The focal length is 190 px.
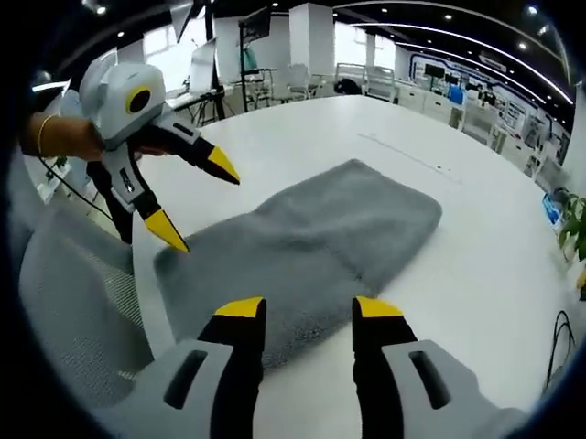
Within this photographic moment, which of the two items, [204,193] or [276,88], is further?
[276,88]

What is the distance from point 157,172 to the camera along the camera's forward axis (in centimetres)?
38.1

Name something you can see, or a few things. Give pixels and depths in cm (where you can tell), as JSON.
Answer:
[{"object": "mesh chair", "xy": [73, 302]}, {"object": "towel", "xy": [320, 243], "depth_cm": 22.3}, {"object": "table", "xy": [476, 265]}]

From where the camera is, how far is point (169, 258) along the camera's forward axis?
7.64 inches

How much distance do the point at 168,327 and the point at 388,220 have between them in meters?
0.30

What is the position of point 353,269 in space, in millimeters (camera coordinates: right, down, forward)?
(55, 61, 197)

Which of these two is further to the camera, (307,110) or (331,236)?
(307,110)

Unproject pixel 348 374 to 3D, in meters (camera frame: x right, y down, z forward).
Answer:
(0.039, 0.140, 0.120)

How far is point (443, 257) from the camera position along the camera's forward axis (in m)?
0.20

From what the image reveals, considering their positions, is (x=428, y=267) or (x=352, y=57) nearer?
(x=428, y=267)

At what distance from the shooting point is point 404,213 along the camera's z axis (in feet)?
0.83

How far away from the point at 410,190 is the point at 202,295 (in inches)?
12.75

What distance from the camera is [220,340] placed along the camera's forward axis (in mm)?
61

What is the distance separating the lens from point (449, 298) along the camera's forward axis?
157 millimetres

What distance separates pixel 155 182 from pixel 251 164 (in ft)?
0.79

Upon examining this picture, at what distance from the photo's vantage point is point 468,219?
0.789ft

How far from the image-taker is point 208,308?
0.511 feet

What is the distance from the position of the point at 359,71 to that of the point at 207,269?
313.5 centimetres
